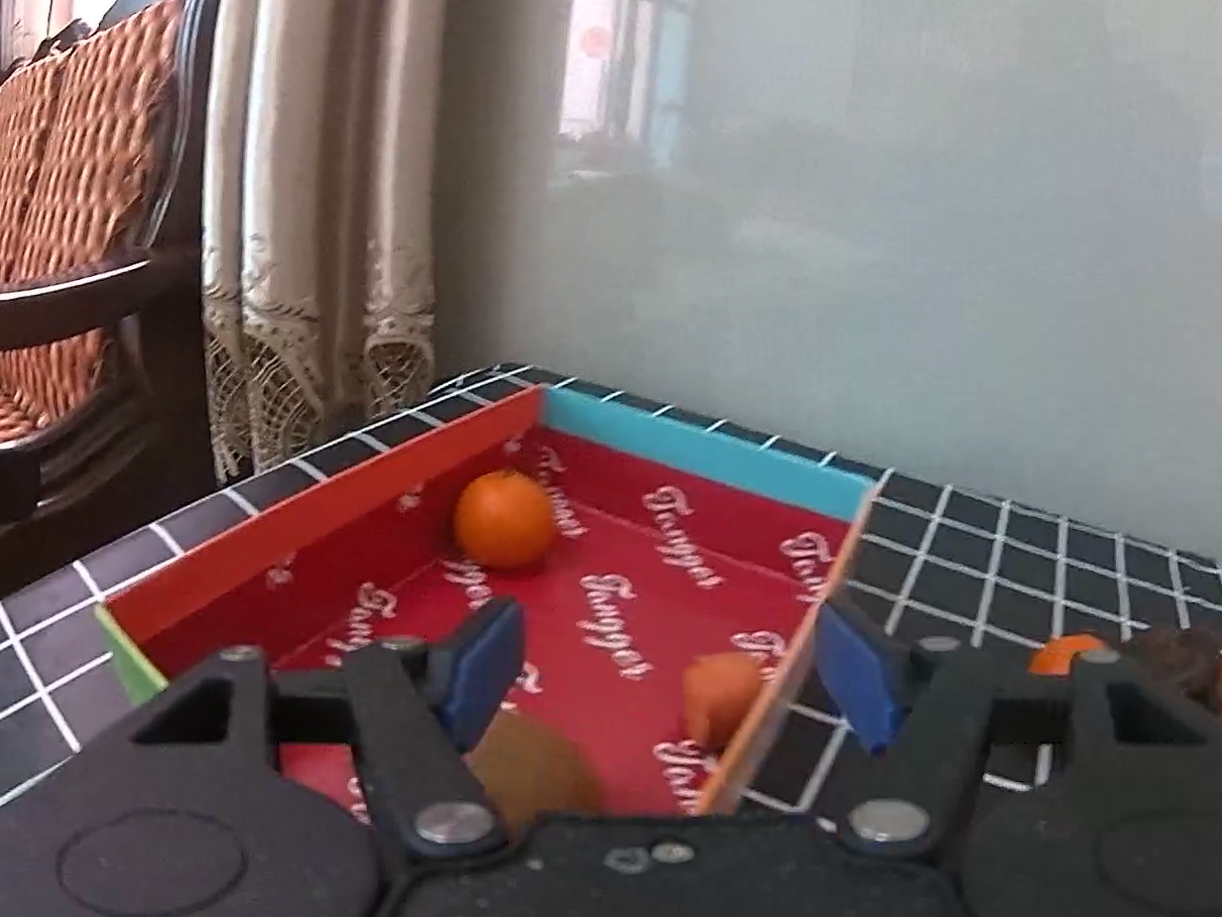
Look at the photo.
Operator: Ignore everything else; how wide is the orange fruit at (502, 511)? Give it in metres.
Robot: 0.042 m
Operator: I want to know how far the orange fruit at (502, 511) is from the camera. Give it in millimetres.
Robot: 292 mm
